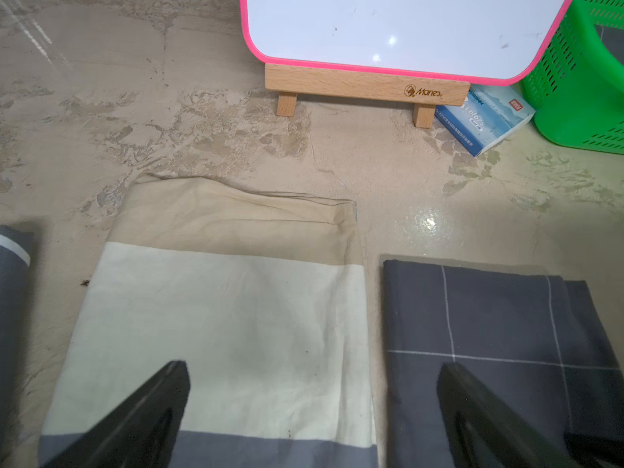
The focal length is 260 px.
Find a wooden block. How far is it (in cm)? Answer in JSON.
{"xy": [287, 78], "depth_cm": 24.1}
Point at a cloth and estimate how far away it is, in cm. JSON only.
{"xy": [227, 283], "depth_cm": 21.4}
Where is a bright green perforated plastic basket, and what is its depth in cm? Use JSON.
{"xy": [602, 109], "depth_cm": 25.6}
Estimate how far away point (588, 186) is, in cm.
28.8
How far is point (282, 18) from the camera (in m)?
0.222
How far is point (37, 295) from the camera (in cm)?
20.1
